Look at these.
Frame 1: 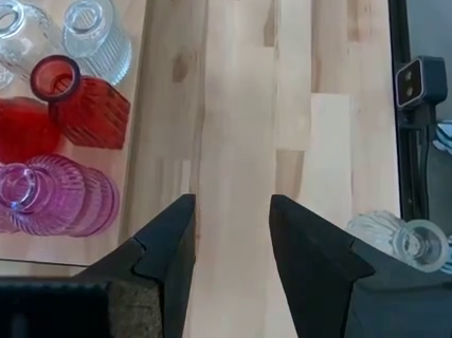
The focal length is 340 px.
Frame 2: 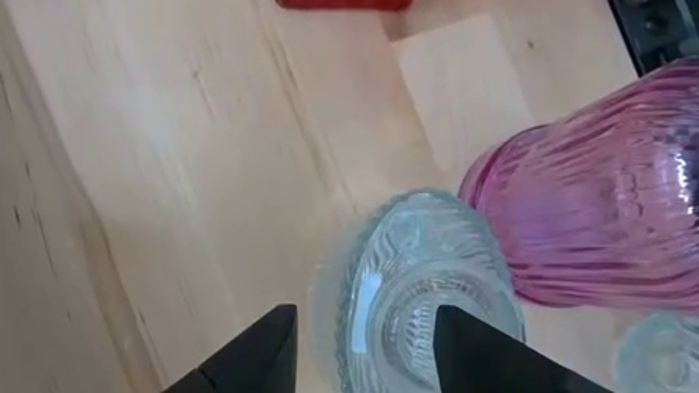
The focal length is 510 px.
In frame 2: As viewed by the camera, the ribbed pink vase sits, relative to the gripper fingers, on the right.
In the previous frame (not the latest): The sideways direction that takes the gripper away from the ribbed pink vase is right.
